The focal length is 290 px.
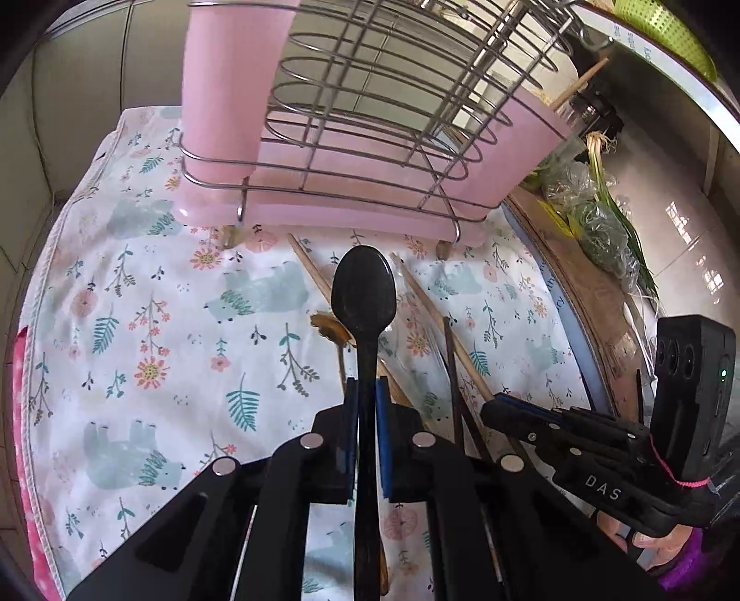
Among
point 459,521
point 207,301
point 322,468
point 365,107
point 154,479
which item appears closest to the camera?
point 459,521

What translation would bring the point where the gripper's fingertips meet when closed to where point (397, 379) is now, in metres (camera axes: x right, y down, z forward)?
(0.020, 0.008, 0.053)

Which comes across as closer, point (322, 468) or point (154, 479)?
point (322, 468)

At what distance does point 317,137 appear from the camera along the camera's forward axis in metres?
0.140

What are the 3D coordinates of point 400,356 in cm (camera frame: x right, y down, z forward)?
(2.3, 2.8, 19.3)

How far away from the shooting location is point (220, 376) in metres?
0.142

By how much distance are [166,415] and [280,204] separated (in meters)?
0.146

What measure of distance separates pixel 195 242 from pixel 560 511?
23.7cm

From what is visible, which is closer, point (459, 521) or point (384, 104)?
point (459, 521)

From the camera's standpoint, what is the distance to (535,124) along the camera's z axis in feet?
0.473

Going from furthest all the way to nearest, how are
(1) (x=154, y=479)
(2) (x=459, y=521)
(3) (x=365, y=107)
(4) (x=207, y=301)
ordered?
(3) (x=365, y=107) > (4) (x=207, y=301) > (1) (x=154, y=479) > (2) (x=459, y=521)

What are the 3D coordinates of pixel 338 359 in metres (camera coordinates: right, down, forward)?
(-0.018, 0.028, 0.175)

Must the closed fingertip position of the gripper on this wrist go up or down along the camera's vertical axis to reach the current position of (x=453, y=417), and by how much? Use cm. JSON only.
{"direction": "down", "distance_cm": 3.6}

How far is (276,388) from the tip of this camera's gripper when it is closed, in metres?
0.056

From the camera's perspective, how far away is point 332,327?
0.556ft

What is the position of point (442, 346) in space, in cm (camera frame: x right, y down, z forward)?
(5.7, 2.4, 21.0)

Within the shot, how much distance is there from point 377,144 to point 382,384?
231 mm

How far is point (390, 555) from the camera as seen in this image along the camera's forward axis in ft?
0.391

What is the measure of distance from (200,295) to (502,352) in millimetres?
242

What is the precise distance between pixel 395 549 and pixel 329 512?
0.154 feet

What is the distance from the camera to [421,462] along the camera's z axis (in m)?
0.074

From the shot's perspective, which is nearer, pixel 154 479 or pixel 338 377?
pixel 154 479

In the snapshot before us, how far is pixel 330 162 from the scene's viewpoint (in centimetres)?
20.5

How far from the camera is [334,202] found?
189 millimetres

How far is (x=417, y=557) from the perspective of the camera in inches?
4.80

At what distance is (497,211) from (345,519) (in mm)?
386

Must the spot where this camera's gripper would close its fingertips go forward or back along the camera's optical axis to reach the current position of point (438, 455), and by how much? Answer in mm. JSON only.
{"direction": "back", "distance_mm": 58}
